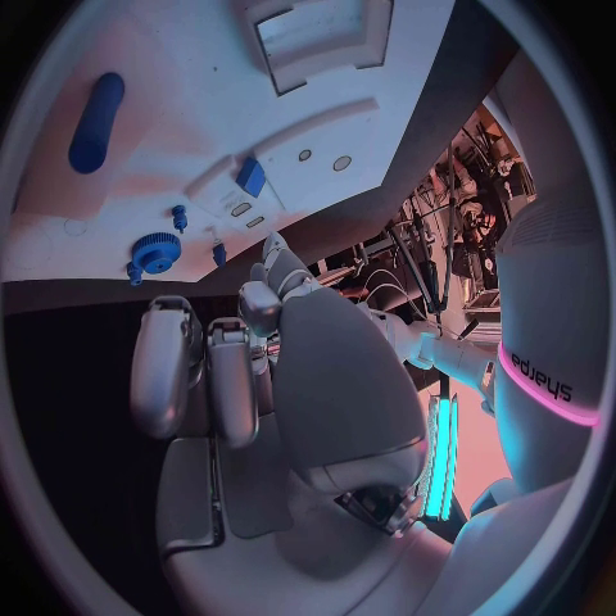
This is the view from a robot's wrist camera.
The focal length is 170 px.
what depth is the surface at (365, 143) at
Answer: It's about 144 millimeters away.
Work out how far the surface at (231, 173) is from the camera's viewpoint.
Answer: Maybe 126 millimeters.
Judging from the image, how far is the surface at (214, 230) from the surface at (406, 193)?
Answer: Just about 389 millimeters.
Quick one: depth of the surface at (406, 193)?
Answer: I'd estimate 320 millimeters.
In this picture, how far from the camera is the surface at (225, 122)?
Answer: The depth is 87 millimeters.
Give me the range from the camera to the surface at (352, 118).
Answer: Roughly 110 millimeters.
